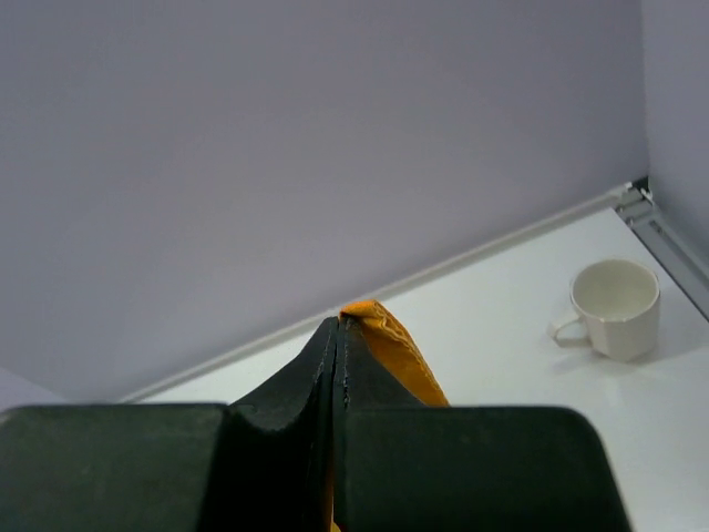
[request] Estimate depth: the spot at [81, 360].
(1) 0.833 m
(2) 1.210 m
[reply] 1
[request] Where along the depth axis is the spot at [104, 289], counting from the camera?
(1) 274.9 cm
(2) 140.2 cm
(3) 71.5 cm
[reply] 3
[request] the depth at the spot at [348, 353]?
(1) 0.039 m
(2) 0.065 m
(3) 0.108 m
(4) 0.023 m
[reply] 3
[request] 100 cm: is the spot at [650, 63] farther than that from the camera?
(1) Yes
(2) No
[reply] 2
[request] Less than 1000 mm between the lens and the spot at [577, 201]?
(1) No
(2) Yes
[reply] 2
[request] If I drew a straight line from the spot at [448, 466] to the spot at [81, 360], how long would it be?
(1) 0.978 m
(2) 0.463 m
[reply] 1
